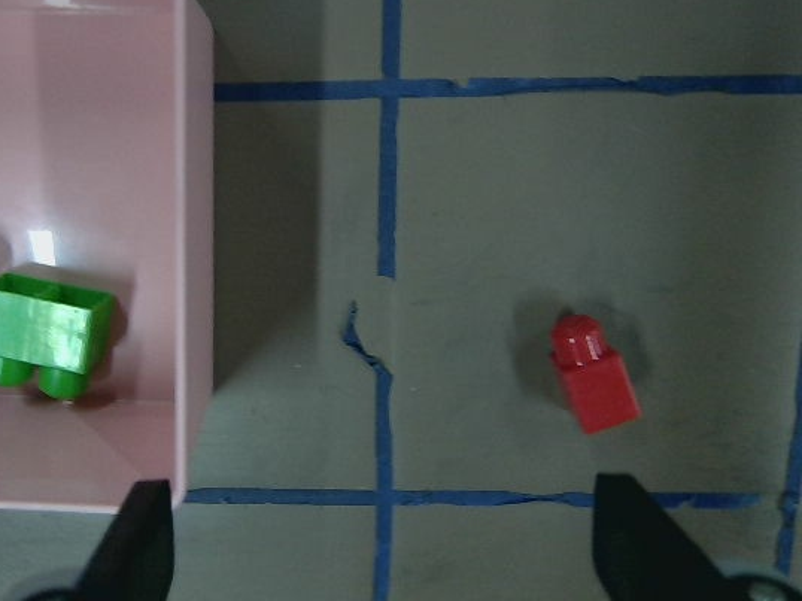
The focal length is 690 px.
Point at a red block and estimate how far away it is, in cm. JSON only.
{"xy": [591, 369], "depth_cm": 36.2}
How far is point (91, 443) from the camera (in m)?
0.36
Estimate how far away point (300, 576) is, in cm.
42.3
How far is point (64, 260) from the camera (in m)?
0.39
